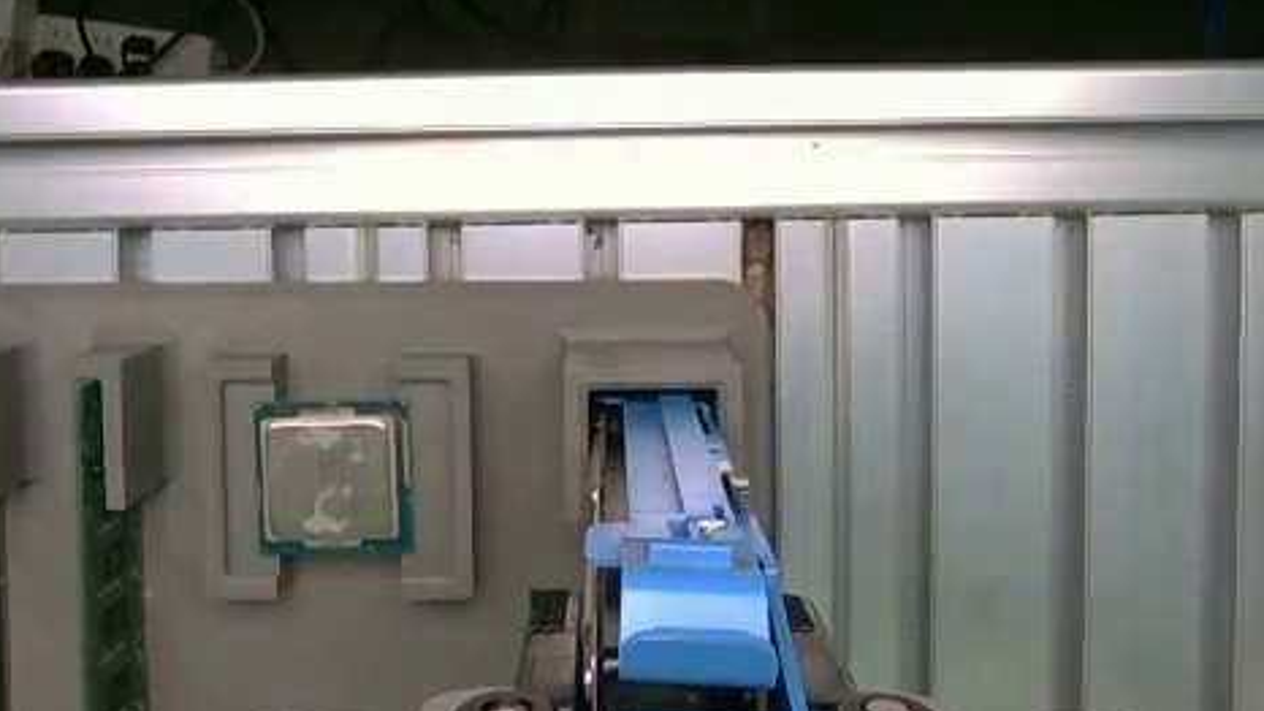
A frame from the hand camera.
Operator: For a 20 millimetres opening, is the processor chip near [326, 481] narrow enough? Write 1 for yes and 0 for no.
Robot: 0
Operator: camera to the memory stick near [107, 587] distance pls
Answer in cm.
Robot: around 25.4 centimetres
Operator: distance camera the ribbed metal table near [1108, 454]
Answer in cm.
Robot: around 27.9 centimetres
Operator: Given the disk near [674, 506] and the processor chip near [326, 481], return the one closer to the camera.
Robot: the disk
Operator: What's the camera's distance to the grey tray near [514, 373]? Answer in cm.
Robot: around 26.7 centimetres
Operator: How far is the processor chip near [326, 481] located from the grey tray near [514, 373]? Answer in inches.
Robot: around 2.0 inches
